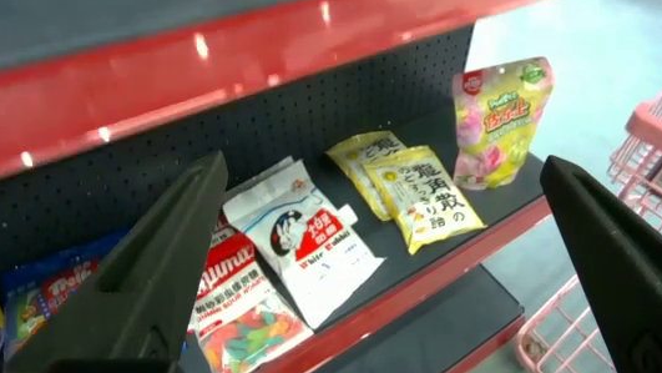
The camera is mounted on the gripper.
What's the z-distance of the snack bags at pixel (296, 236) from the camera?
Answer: 56.8 cm.
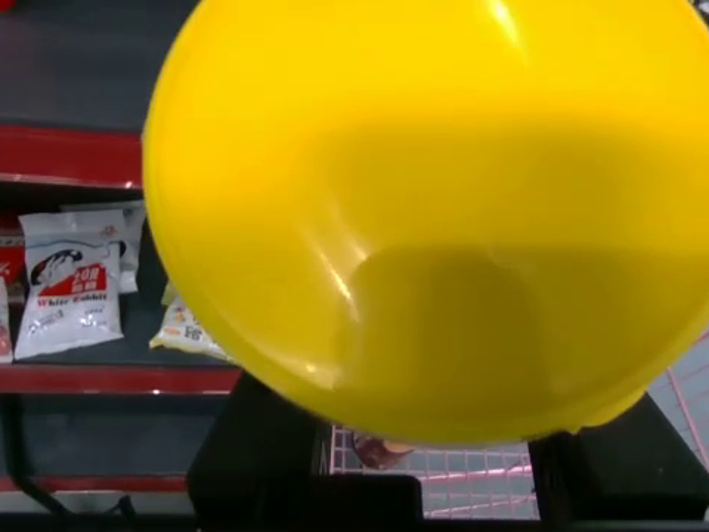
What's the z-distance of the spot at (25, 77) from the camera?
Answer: 38.3 cm.
